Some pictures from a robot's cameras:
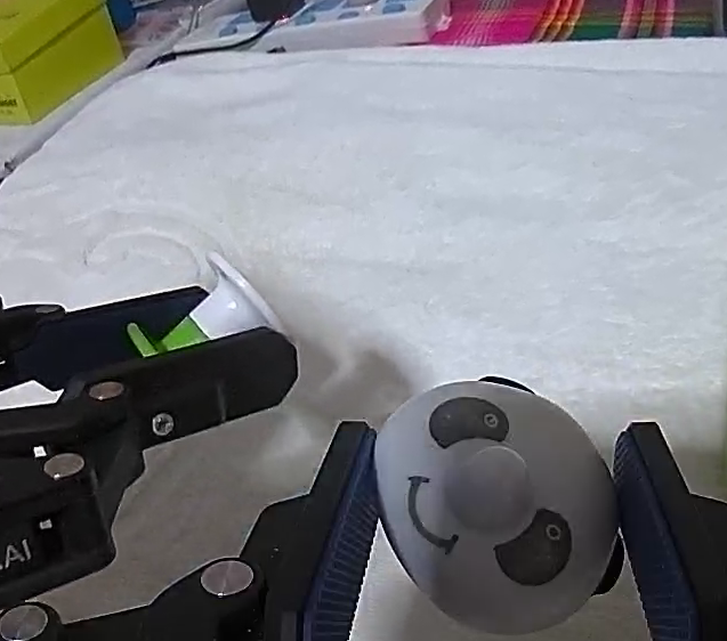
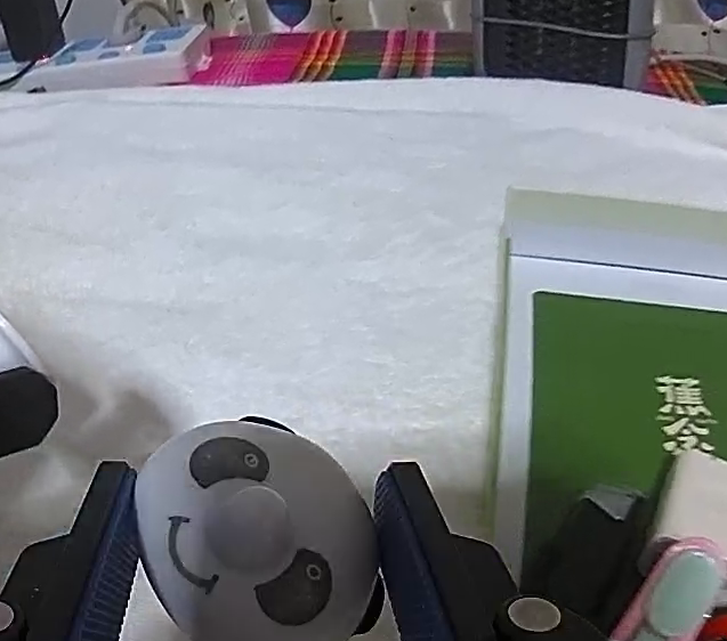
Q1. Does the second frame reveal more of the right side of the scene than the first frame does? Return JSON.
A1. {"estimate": "yes"}

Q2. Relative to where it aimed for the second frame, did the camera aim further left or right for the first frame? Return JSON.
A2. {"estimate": "left"}

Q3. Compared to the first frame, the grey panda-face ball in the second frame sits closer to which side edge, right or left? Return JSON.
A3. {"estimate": "left"}

